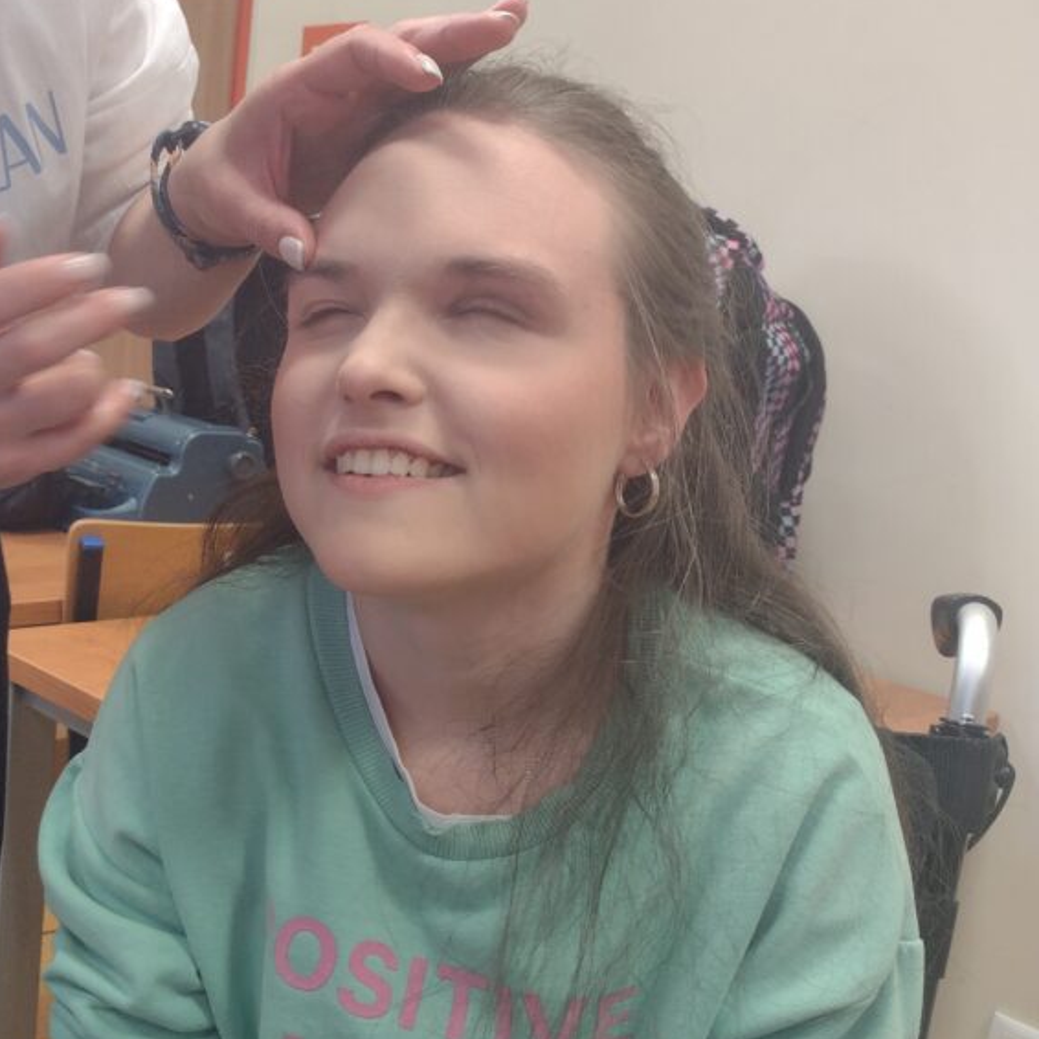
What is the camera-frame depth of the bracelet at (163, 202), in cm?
59.0
